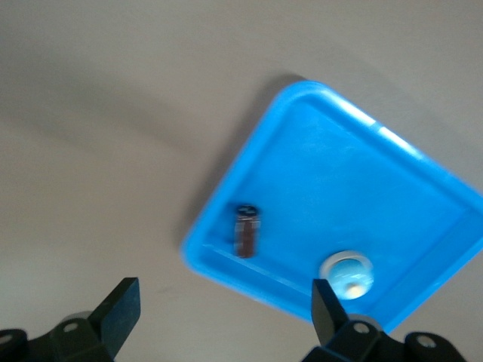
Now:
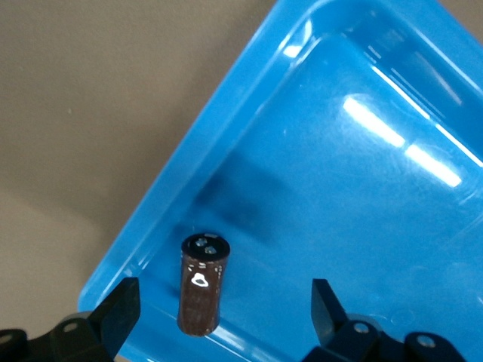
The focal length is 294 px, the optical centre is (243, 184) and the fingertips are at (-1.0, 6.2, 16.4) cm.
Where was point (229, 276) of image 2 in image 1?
[260, 225]
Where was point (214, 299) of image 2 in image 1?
[254, 237]
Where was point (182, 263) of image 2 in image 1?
[235, 220]
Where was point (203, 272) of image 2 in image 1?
[248, 223]
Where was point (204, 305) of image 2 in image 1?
[249, 240]
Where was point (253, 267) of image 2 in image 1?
[270, 220]
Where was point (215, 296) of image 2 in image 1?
[254, 236]
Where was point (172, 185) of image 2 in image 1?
[226, 184]
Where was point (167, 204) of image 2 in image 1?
[224, 193]
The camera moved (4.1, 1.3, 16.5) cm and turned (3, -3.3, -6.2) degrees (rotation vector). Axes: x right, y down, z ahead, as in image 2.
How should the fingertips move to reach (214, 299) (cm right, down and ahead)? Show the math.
In image 1: (254, 237)
Lens distortion: small
With the camera's turn undone = (254, 237) rotated by (-3, 3.3, 6.2) degrees = (264, 255)
Shift in x = 264 − 214 = 50 px
Pixels from centre = 264 − 243 = 21 px
Depth = (focal length × move right − pixels from centre × move ahead) / shift = (294 × 4.1 − 21 × 16.5) / 50 = (1205.4 − 346.5) / 50 = 858.9 / 50 = 17.2 cm
Right of the camera = (x − centre x) × depth / focal length = (214 − 243) × 17.2 / 294 = -1.7 cm
Down from the camera = (y − centre y) × depth / focal length = (299 − 184) × 17.2 / 294 = 6.7 cm
Offset = (right, down, depth) − fingertips = (-1.7, 6.7, 17.2) − (-1.0, 6.2, 16.4) = (-0.7, 0.5, 0.8) cm
Between the fingers? maybe
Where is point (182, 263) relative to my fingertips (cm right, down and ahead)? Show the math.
In image 1: (235, 220)
Lens distortion: small
With the camera's turn undone = (235, 220) rotated by (-3, 3.3, 6.2) degrees = (247, 236)
Shift in x = 247 − 182 = 65 px
Pixels from centre = 247 − 243 = 4 px
Depth = (focal length × move right − pixels from centre × move ahead) / shift = (294 × 4.1 − 4 × 16.5) / 65 = (1205.4 − 66) / 65 = 1139.4 / 65 = 17.5 cm
Right of the camera = (x − centre x) × depth / focal length = (182 − 243) × 17.5 / 294 = -3.6 cm
Down from the camera = (y − centre y) × depth / focal length = (263 − 184) × 17.5 / 294 = 4.7 cm
Offset = (right, down, depth) − fingertips = (-3.6, 4.7, 17.5) − (-1.0, 6.2, 16.4) = (-2.6, -1.5, 1.1) cm
Between the fingers? maybe
